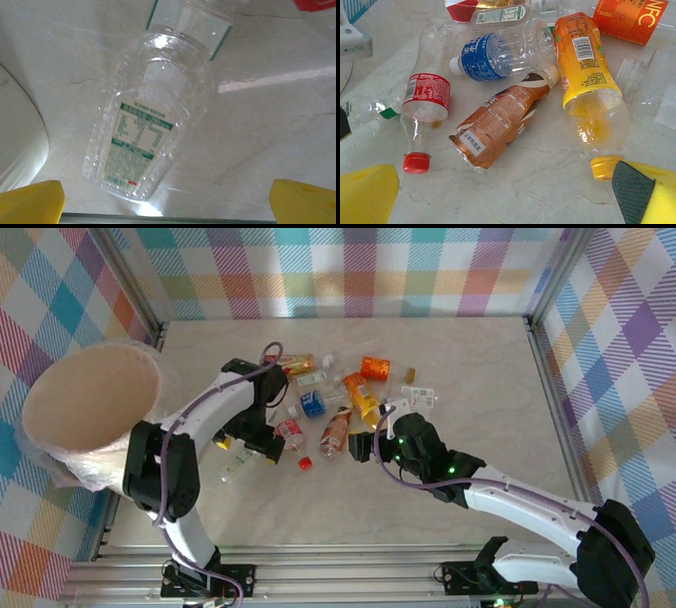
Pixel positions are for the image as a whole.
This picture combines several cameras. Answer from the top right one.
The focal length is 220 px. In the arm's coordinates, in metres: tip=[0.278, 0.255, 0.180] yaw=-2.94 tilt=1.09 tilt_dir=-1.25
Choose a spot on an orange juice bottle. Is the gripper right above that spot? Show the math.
Orange juice bottle: pixel (587, 81)
Spot straight below the gripper: (544, 215)
Gap right in the picture: about 0.066 m
Gap up in the picture: about 0.116 m
Picture right, in the arm's axes = (cos(yaw), sin(yaw)) = (cos(-2.94), sin(-2.94)) = (-0.980, -0.200)
Picture up, in the arm's axes = (-sin(yaw), cos(yaw)) = (0.200, -0.980)
Move = gap right * picture right + gap up * picture up = 0.066 * (-0.980, -0.200) + 0.116 * (0.200, -0.980) = (-0.041, -0.127) m
Target = tip + move = (0.278, 0.255) + (-0.041, -0.127) = (0.237, 0.128) m
Distance to move = sqrt((-0.041)^2 + (-0.127)^2) = 0.133 m
Lined up (within 0.02 m)? 0.133 >= 0.02, so no
